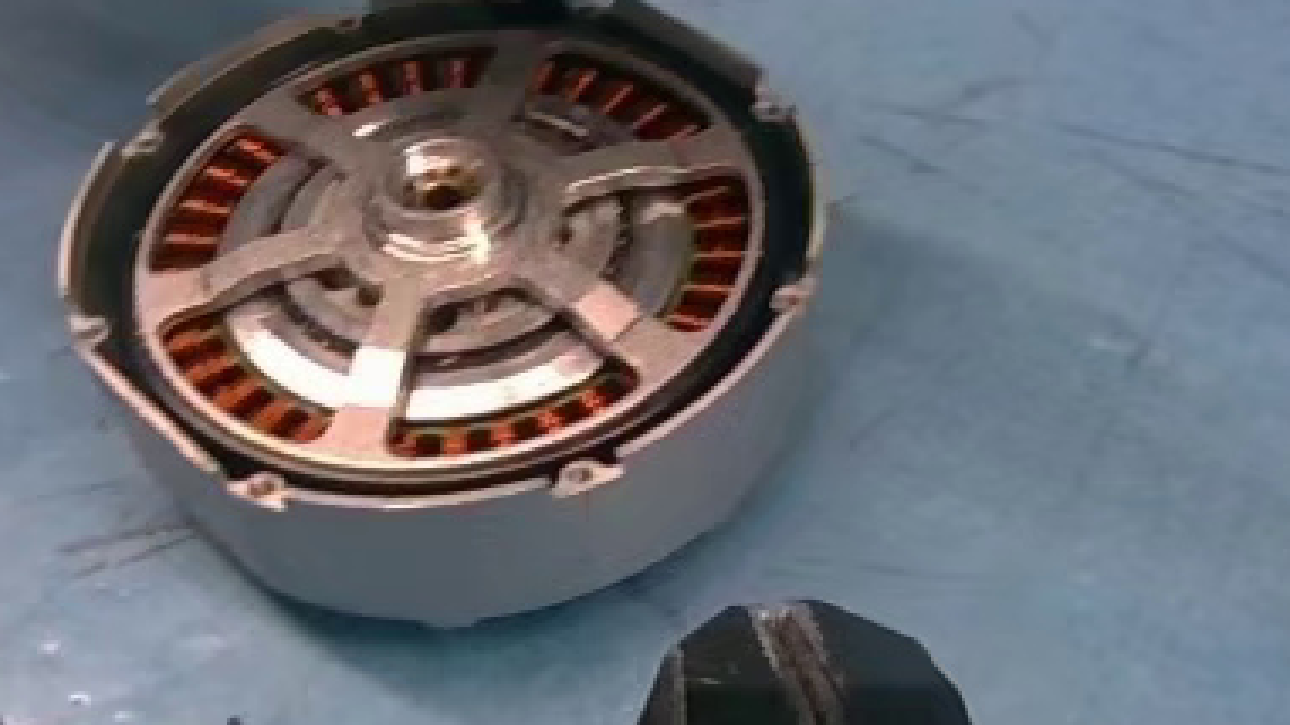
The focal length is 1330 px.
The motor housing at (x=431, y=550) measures 9.1 centimeters across.
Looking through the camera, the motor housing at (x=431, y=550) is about 14.9 centimeters away.
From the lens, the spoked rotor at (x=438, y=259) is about 16.9 centimeters away.
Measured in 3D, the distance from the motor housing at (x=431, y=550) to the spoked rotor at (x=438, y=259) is 4.2 centimeters.
